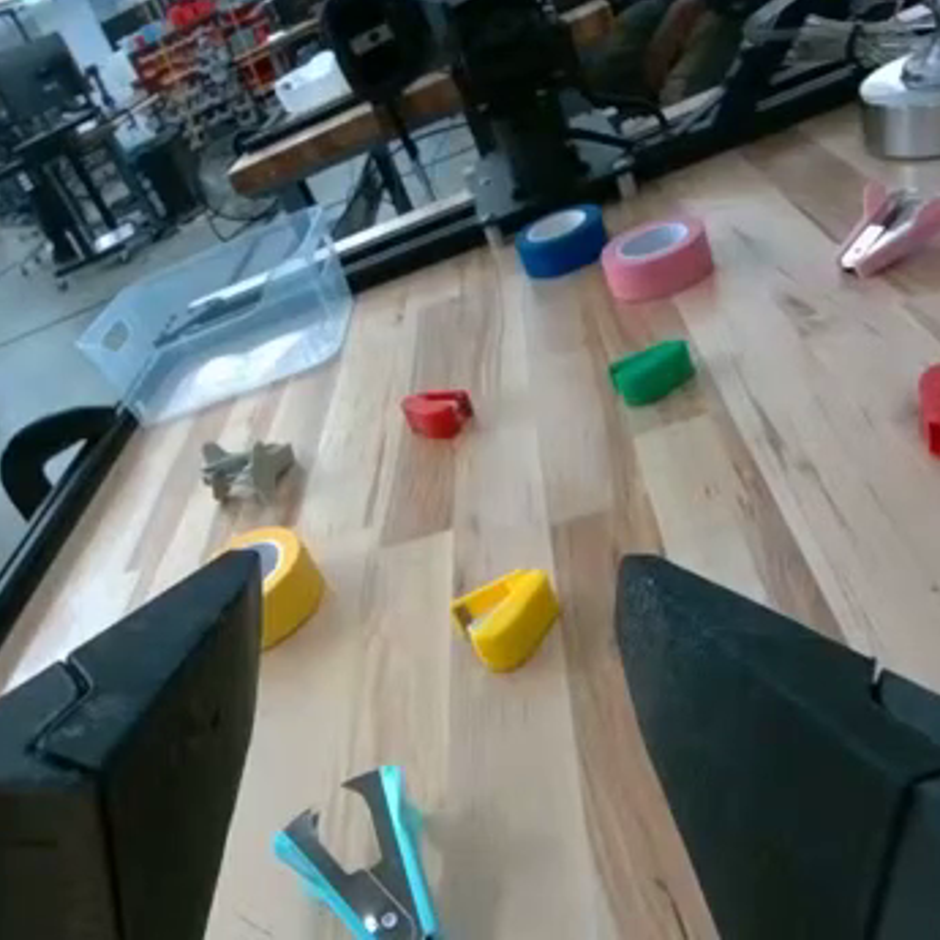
Robot, is the small metal-clawed stapler remover near [377, 897] under 8 cm from your finger tips? Answer yes or no. Answer: no
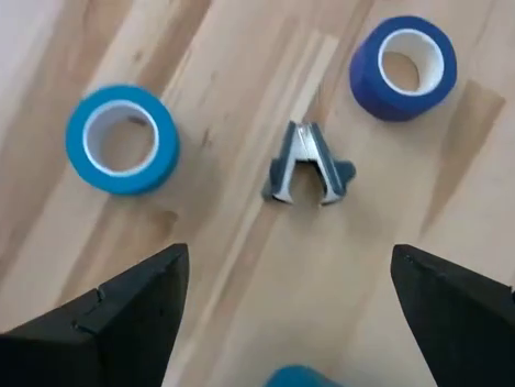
Robot, is the light blue tape roll near [121, 102] under 7 cm from your finger tips? Answer yes or no. Answer: no
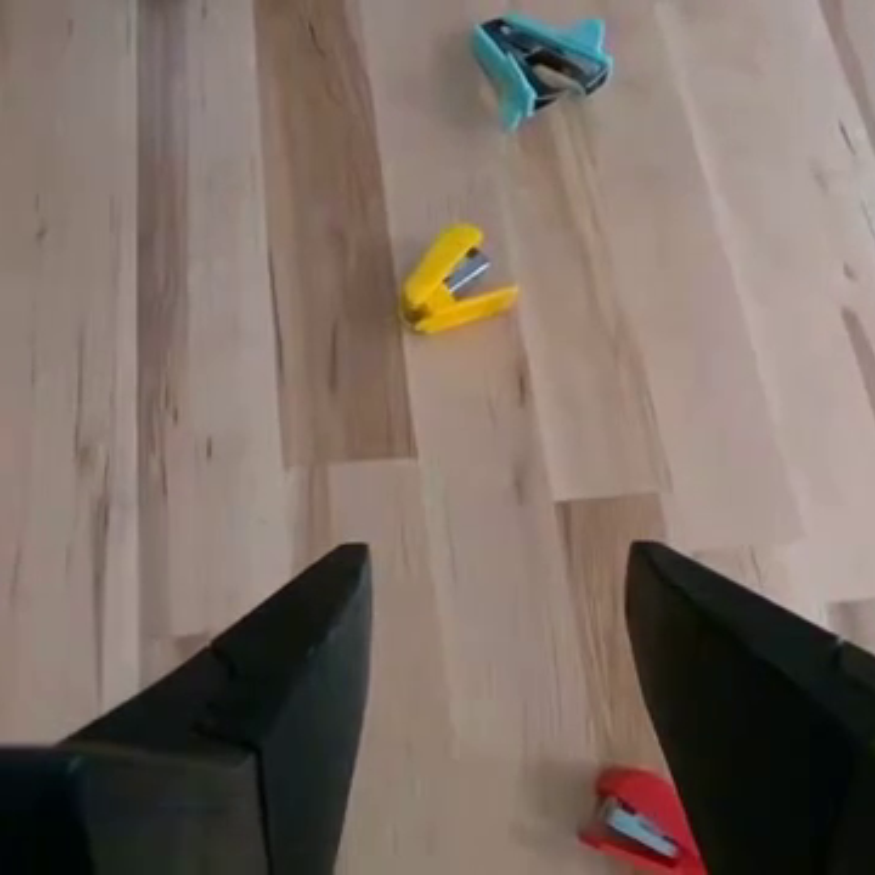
Robot, is the yellow stapler under 9 cm from your finger tips? Answer yes or no. Answer: no
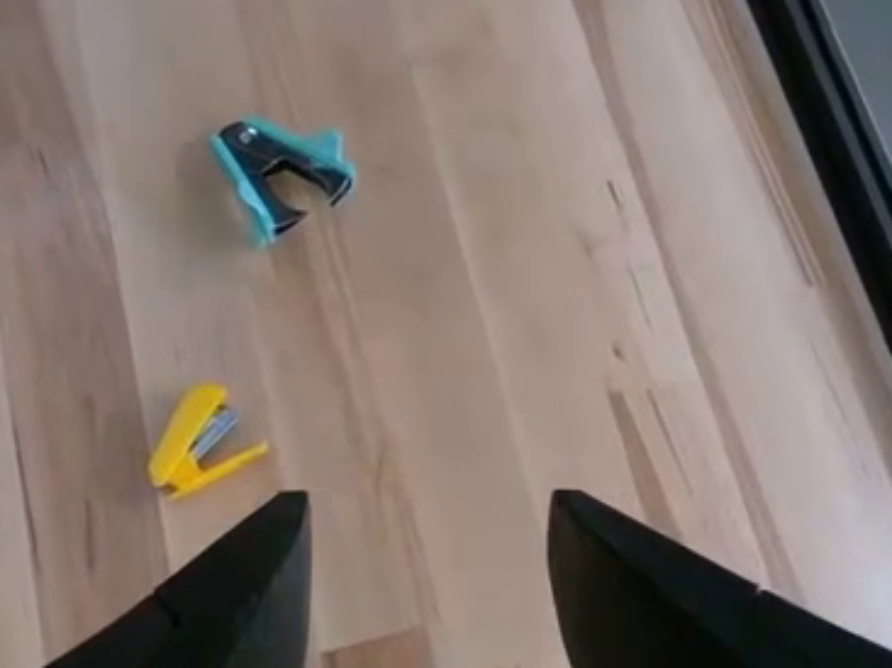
Robot, is the teal staple remover under 40 cm from your finger tips? Answer yes or no. Answer: yes
